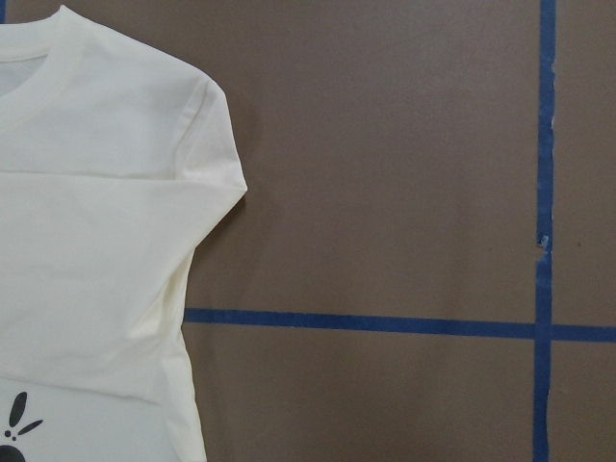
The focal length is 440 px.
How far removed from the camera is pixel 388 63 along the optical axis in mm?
305

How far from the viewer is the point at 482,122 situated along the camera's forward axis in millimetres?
297

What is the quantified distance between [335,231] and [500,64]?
0.515ft

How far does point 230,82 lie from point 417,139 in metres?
0.137

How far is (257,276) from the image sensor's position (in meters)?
0.308

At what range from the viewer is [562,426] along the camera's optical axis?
0.283m

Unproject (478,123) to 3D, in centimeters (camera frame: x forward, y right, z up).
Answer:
(29.7, 11.3, 7.1)

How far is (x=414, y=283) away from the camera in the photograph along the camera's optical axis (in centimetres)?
29.7

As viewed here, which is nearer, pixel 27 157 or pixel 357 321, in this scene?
pixel 357 321

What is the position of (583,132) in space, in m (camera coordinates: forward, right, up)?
(0.290, 0.179, 0.063)

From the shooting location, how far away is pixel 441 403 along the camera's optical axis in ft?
0.957

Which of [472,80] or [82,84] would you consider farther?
[82,84]

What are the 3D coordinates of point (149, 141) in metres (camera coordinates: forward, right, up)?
(0.320, -0.115, 0.064)

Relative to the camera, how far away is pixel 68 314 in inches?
12.30

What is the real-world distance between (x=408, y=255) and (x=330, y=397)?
109 mm

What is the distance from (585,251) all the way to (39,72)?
15.94 inches

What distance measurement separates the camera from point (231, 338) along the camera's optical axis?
0.308 m

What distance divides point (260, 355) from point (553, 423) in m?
0.195

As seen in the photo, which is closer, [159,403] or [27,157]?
[159,403]

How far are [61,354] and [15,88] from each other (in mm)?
202

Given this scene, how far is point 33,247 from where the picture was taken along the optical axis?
0.321 m
